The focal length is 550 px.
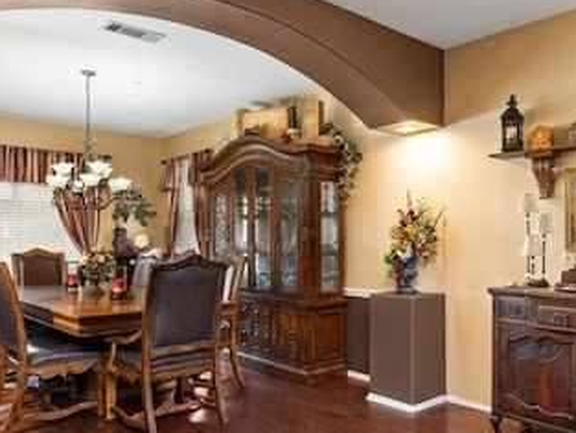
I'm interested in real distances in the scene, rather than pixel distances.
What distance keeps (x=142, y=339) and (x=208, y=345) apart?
1.49ft

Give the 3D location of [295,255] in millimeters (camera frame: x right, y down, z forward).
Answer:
(71, 341, 4780)

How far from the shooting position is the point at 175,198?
740 cm

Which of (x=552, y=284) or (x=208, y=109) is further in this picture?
(x=208, y=109)

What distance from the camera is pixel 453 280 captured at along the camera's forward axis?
4.10 metres

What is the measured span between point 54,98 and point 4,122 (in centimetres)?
121

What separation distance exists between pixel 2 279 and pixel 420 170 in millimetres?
3051

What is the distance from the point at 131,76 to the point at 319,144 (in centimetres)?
181

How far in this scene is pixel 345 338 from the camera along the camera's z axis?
493 centimetres

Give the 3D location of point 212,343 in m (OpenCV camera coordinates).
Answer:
(-0.49, 0.84, 3.64)

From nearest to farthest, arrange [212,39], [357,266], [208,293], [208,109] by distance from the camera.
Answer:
[208,293], [212,39], [357,266], [208,109]

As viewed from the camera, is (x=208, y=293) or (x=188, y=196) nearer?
(x=208, y=293)

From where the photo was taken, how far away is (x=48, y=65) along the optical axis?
4.83 m

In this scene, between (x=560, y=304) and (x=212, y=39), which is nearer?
(x=560, y=304)

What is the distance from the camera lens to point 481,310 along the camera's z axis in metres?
3.90

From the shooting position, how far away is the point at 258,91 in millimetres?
5530

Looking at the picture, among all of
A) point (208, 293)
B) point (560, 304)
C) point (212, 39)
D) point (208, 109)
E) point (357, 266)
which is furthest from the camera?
point (208, 109)

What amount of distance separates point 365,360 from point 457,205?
1614 mm

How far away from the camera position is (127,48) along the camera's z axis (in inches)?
174

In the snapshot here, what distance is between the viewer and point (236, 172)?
5.40 m

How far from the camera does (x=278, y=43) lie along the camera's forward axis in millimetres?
3410

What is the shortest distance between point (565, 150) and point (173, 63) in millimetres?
3135

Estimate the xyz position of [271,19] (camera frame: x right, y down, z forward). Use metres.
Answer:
(-0.09, -1.10, 3.14)
